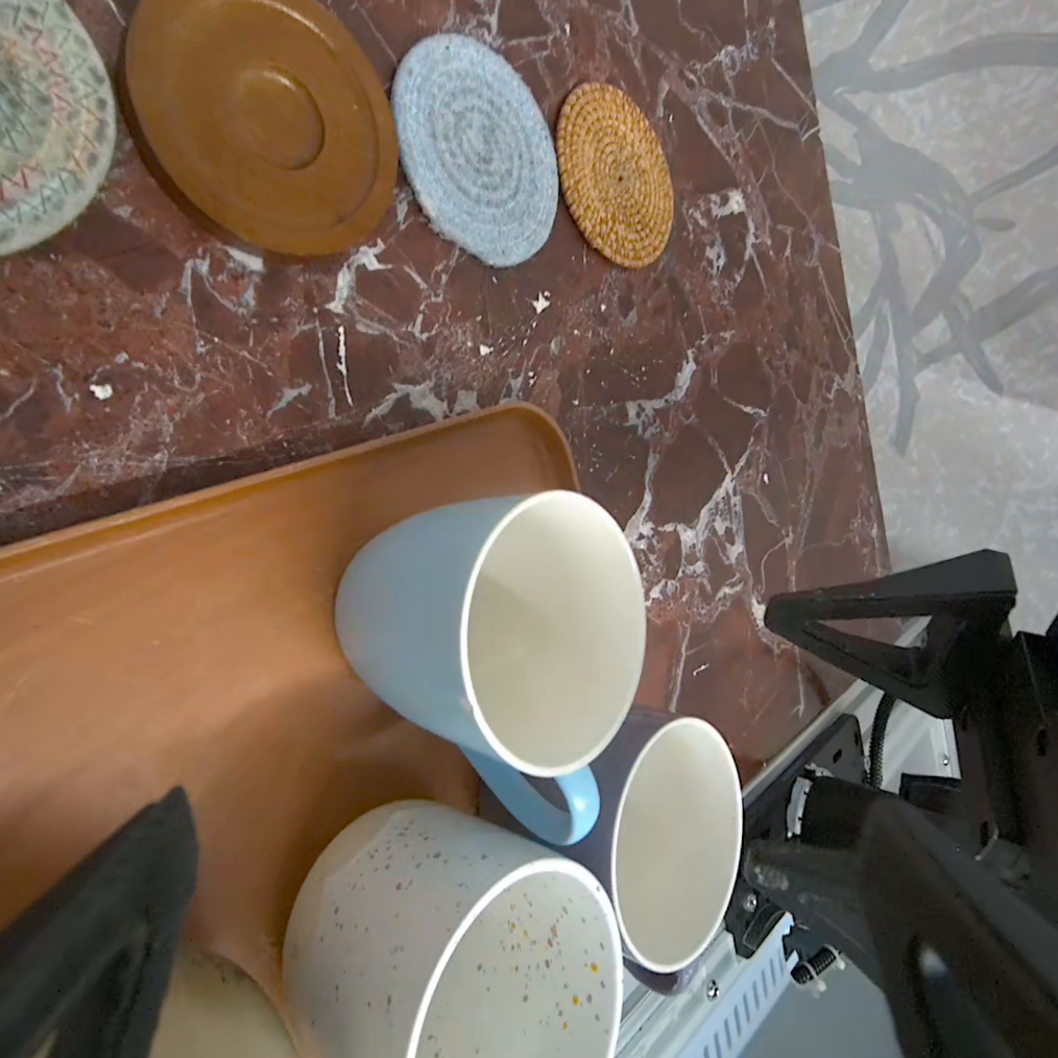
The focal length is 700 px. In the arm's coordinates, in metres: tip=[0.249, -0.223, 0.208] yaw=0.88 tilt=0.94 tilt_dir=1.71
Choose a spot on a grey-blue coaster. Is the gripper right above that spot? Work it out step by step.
Grey-blue coaster: pixel (475, 137)
Going straight down, the gripper lands at: (124, 689)
Error right in the picture ≈ 0.136 m
Error up in the picture ≈ 0.237 m
Picture right, in the arm's axes = (cos(yaw), sin(yaw)) = (cos(0.88), sin(0.88)) = (0.637, 0.771)
Picture up, in the arm's axes = (-sin(yaw), cos(yaw)) = (-0.771, 0.637)
Move = error right × picture right + error up × picture up = 0.136 × (0.637, 0.771) + 0.237 × (-0.771, 0.637) = (-0.096, 0.256) m
Target = tip + move = (0.249, -0.223) + (-0.096, 0.256) = (0.153, 0.033) m
Length of the move = √((-0.096)² + 0.256²) = 0.273 m
Lined up (within 0.02 m)? 0.273 ≥ 0.02, so no
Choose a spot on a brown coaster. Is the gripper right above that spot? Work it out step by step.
Brown coaster: pixel (606, 145)
Going straight down, the gripper lands at: (124, 689)
Error right in the picture ≈ 0.239 m
Error up in the picture ≈ 0.274 m
Picture right, in the arm's axes = (cos(yaw), sin(yaw)) = (cos(0.88), sin(0.88)) = (0.637, 0.771)
Picture up, in the arm's axes = (-sin(yaw), cos(yaw)) = (-0.771, 0.637)
Move = error right × picture right + error up × picture up = 0.239 × (0.637, 0.771) + 0.274 × (-0.771, 0.637) = (-0.059, 0.359) m
Target = tip + move = (0.249, -0.223) + (-0.059, 0.359) = (0.190, 0.136) m
Length of the move = √((-0.059)² + 0.359²) = 0.364 m
Lined up (within 0.02 m)? 0.364 ≥ 0.02, so no
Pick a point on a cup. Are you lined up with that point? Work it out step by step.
Cup: pixel (454, 932)
Going straight down, the gripper lands at: (124, 689)
Error right in the picture ≈ 0.066 m
Error up in the picture ≈ -0.060 m
Picture right, in the arm's axes = (cos(yaw), sin(yaw)) = (cos(0.88), sin(0.88)) = (0.637, 0.771)
Picture up, in the arm's axes = (-sin(yaw), cos(yaw)) = (-0.771, 0.637)
Move = error right × picture right + error up × picture up = 0.066 × (0.637, 0.771) + (-0.060) × (-0.771, 0.637) = (0.088, 0.013) m
Target = tip + move = (0.249, -0.223) + (0.088, 0.013) = (0.337, -0.210) m
Length of the move = √(0.088² + 0.013²) = 0.089 m
Lined up (within 0.02 m)? 0.089 ≥ 0.02, so no
